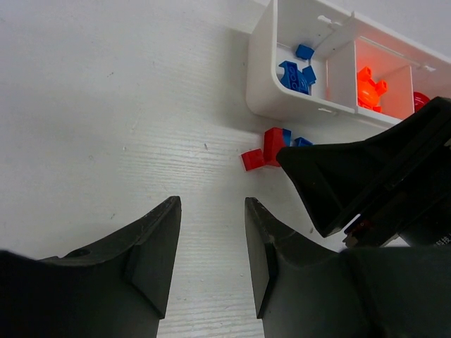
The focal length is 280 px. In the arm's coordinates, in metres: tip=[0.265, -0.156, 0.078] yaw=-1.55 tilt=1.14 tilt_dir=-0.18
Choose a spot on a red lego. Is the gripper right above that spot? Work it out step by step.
Red lego: pixel (252, 158)
Where the gripper would land: (182, 212)
Gap right in the picture ≈ 0.059 m
Gap up in the picture ≈ 0.047 m
Picture right, in the arm's axes = (cos(yaw), sin(yaw)) = (cos(-1.55), sin(-1.55)) = (0.021, -1.000)
Picture up, in the arm's axes = (-sin(yaw), cos(yaw)) = (1.000, 0.021)
Move = gap right * picture right + gap up * picture up = 0.059 * (0.021, -1.000) + 0.047 * (1.000, 0.021) = (0.048, -0.058) m
Target = tip + move = (0.265, -0.156) + (0.048, -0.058) = (0.313, -0.214) m
Distance to move = sqrt(0.048^2 + (-0.058)^2) = 0.075 m
Lined up (within 0.02 m)? 0.075 >= 0.02, so no
